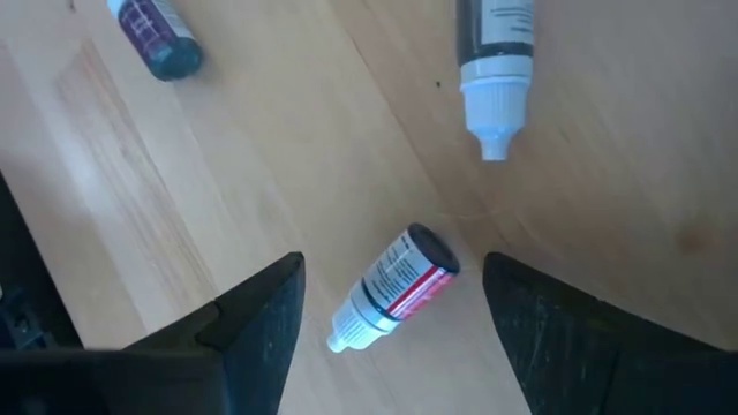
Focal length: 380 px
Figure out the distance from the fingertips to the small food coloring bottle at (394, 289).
0.009 m.
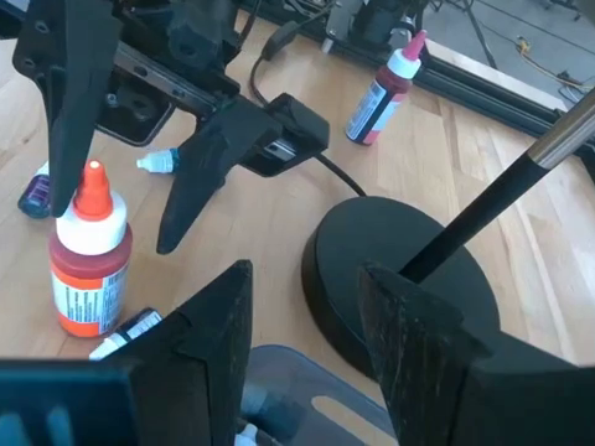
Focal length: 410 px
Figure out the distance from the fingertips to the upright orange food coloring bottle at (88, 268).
0.103 m.
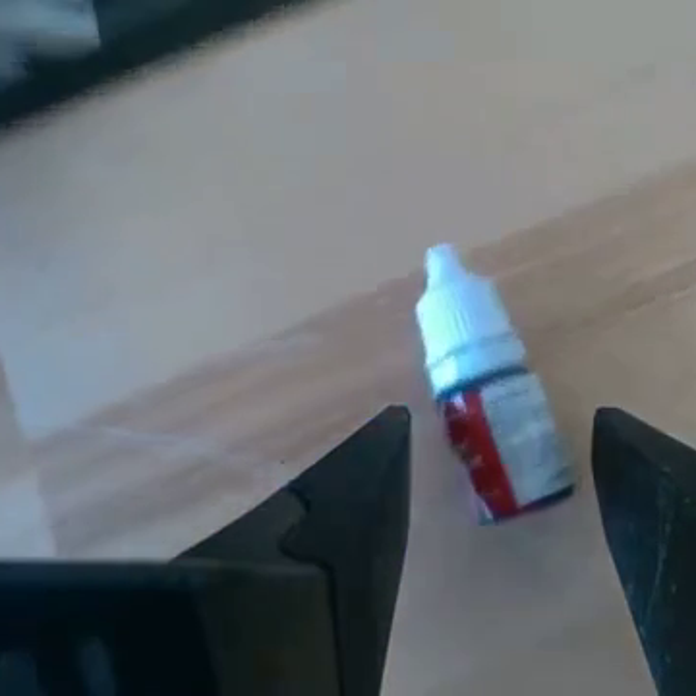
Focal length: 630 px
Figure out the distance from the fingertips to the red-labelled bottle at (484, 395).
0.013 m.
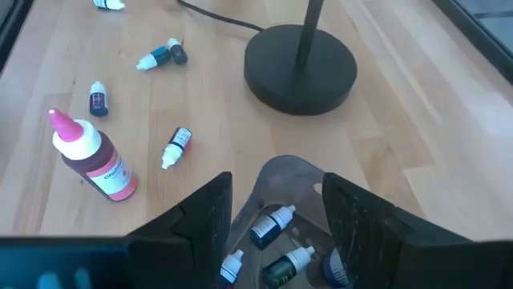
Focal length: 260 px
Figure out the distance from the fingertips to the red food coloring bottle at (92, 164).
0.156 m.
